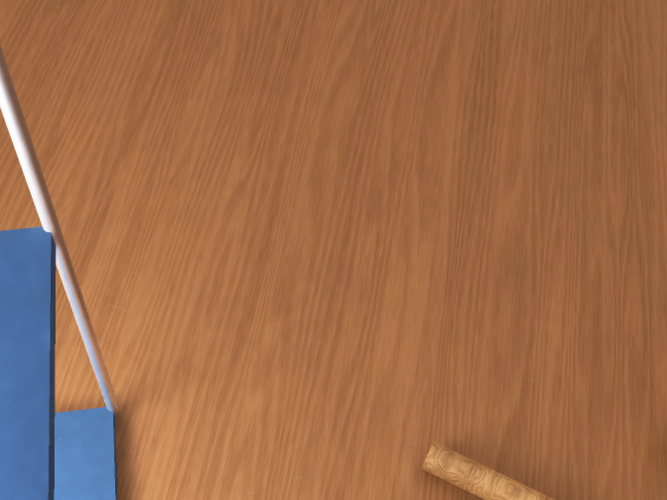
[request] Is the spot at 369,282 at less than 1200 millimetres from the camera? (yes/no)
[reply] yes
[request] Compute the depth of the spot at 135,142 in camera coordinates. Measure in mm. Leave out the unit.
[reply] 1002
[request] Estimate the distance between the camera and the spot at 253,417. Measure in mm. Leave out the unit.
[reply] 832
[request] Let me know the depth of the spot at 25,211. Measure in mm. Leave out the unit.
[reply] 945
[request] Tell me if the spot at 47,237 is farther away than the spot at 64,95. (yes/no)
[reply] no
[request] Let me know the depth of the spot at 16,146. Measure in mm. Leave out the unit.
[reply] 525
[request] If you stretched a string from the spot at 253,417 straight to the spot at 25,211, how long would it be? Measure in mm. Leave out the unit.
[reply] 321
